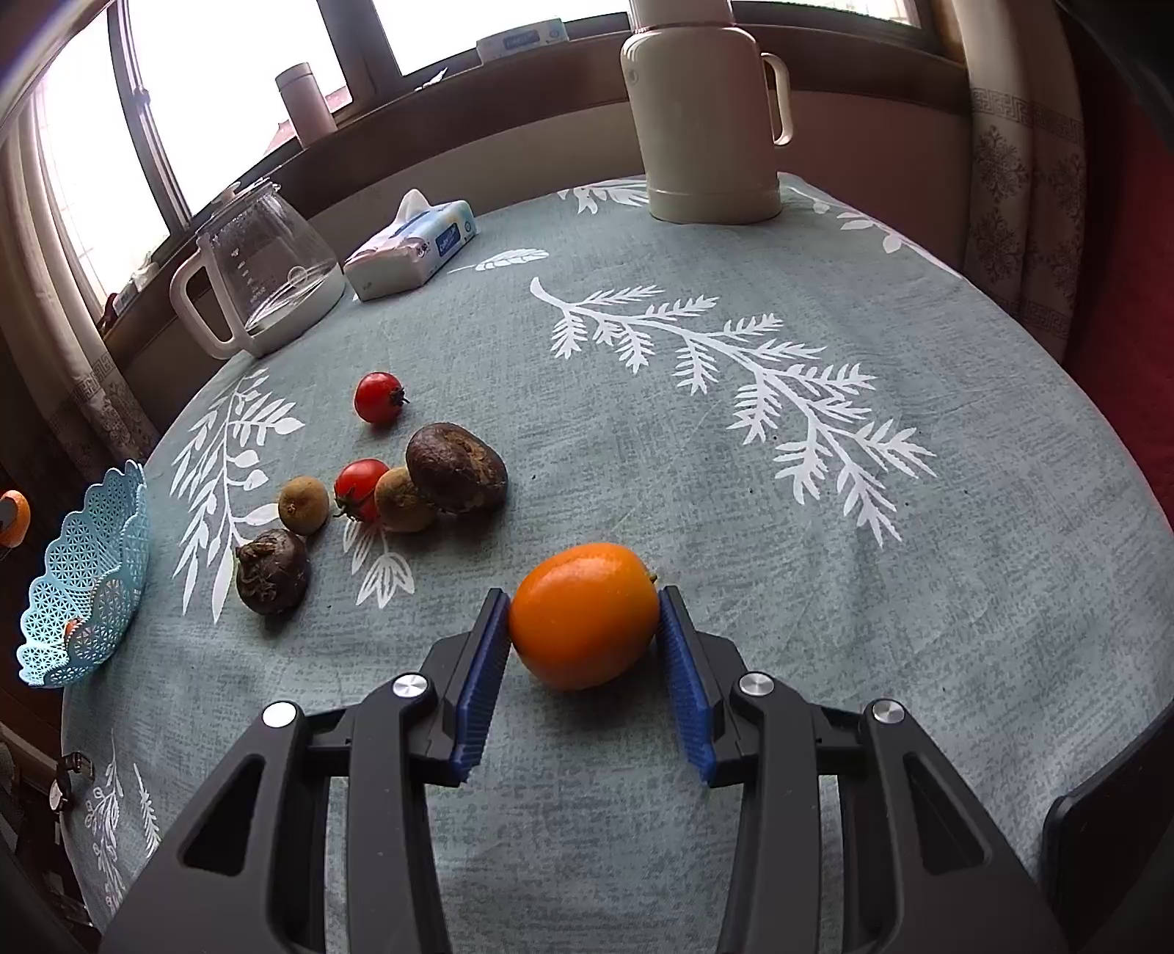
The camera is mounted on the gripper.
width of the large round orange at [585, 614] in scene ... 38 millimeters
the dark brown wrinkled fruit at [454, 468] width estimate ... 41 millimeters
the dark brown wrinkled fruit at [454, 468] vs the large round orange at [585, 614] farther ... the dark brown wrinkled fruit
